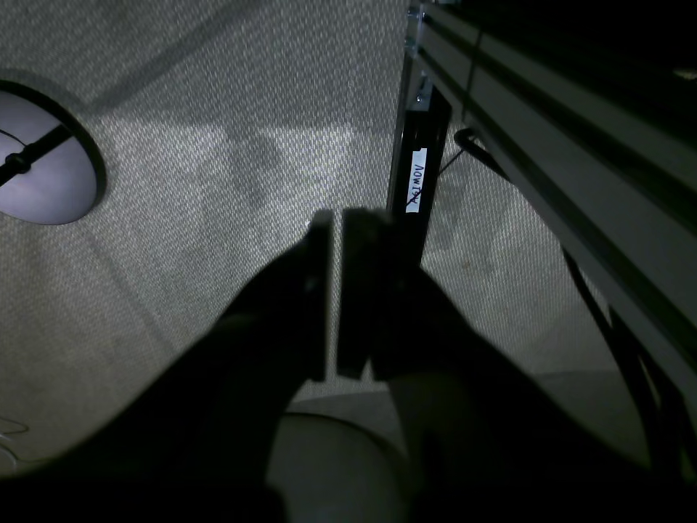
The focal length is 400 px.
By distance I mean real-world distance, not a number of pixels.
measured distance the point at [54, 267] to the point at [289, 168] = 49.2 cm.
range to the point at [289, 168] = 62.2 cm.
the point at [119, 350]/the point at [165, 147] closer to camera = The point at [165, 147].
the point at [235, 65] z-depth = 53.4 cm.
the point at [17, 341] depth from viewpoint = 84.8 cm.
